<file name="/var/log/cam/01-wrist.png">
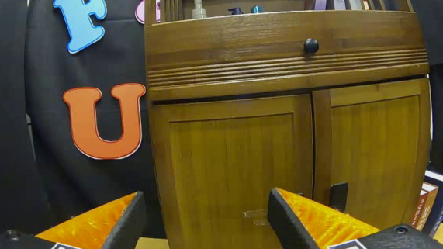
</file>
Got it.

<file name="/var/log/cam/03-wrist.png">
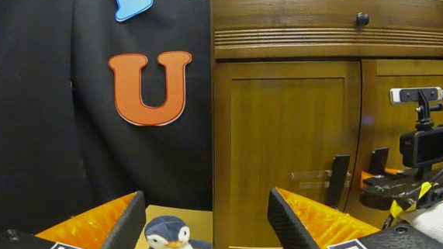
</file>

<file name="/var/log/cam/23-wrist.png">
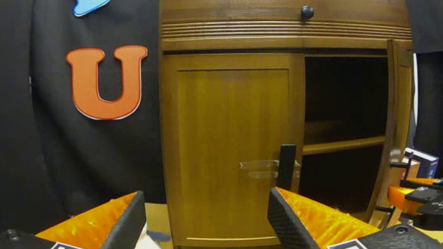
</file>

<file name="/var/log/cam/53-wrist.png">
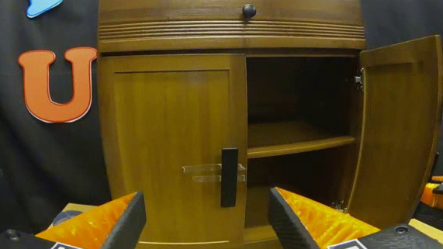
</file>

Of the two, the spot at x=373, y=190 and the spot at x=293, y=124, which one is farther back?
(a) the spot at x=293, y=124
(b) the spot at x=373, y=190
a
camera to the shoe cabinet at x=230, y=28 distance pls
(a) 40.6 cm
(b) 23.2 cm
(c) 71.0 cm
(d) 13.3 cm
a
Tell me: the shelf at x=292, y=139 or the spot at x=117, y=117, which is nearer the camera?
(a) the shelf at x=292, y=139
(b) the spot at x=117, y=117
b
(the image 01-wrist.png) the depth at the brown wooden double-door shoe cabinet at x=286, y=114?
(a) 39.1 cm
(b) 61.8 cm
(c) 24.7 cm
a
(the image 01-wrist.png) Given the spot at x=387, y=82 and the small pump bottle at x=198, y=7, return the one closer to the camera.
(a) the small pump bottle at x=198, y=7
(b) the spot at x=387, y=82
b
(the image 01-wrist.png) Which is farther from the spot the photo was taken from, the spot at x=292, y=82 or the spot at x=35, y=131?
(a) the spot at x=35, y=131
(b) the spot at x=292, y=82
a
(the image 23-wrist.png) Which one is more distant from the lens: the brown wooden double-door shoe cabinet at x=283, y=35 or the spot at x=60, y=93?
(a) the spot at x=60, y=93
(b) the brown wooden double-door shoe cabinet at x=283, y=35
a
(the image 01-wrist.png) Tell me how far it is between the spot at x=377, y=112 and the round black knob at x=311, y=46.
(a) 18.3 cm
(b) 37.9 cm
a
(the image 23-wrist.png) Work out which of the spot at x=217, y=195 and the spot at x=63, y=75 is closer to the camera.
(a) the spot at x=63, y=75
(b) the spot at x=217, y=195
b
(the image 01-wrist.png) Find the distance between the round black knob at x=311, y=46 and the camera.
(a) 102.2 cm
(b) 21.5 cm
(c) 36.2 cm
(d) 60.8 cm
c
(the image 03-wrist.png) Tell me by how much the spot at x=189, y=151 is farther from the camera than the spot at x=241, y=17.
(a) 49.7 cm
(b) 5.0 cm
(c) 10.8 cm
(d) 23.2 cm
a
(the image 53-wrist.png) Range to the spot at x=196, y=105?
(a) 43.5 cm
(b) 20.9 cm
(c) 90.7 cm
a
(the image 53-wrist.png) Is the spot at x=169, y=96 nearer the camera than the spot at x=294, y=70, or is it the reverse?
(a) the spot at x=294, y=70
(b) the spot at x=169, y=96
b
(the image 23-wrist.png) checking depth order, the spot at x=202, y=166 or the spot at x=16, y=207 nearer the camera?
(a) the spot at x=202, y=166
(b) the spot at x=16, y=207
a
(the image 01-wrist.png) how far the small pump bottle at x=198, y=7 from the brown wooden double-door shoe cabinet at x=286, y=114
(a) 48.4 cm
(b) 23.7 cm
a
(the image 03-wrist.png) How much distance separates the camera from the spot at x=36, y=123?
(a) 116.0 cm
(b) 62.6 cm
b
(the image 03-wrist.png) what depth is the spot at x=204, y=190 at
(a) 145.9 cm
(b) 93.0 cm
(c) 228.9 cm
b
